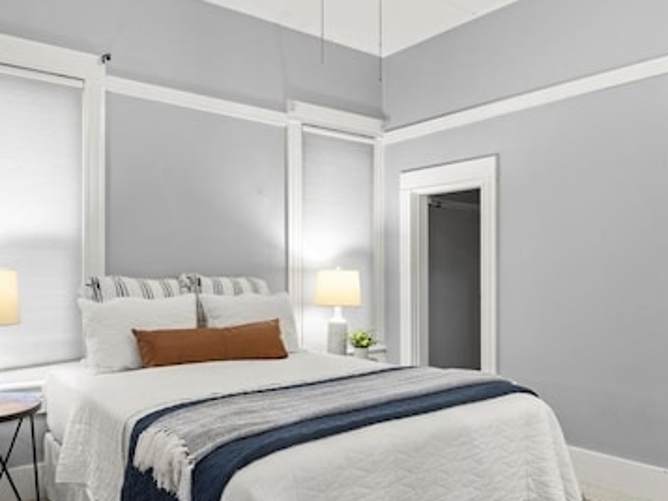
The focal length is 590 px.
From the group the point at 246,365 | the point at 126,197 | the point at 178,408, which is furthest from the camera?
the point at 126,197

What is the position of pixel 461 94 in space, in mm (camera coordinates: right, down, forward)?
(909, -1119, 4396)

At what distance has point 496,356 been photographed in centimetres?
404

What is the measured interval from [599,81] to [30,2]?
329 centimetres

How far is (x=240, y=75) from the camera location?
165 inches

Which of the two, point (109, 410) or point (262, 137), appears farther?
point (262, 137)

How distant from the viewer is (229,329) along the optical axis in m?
3.15

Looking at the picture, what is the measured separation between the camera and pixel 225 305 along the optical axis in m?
3.37

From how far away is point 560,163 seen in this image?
378 cm

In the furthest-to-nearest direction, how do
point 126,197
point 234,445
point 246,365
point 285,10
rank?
1. point 285,10
2. point 126,197
3. point 246,365
4. point 234,445

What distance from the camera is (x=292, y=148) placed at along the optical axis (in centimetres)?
441

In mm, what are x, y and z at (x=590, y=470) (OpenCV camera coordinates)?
(1511, 1307, 3513)

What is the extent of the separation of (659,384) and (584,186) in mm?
1208

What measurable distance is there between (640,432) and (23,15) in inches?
163

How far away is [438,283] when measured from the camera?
529 centimetres

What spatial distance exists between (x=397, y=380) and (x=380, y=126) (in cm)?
295

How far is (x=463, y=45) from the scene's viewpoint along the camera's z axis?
4409 millimetres

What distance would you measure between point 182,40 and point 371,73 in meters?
1.70

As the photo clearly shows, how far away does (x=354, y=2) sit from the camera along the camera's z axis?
4.13 meters

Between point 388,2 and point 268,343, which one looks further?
point 388,2

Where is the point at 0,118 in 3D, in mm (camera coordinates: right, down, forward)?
(-1801, -708, 3157)

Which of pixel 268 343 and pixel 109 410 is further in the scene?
pixel 268 343

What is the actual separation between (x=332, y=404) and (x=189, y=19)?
116 inches
